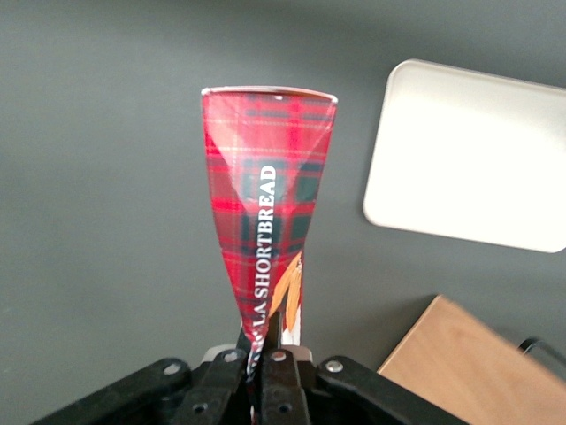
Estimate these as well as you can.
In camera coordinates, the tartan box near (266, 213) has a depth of 11 centimeters.
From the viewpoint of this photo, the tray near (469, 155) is 57 centimeters away.
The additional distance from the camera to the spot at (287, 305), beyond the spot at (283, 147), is 5 centimeters.
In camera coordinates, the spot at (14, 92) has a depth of 53 centimeters.
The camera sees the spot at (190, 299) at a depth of 59 centimeters.
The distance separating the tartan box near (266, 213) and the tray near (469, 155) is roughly 57 centimeters.
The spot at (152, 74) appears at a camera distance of 53 centimeters.
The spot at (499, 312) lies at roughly 62 centimeters from the camera.
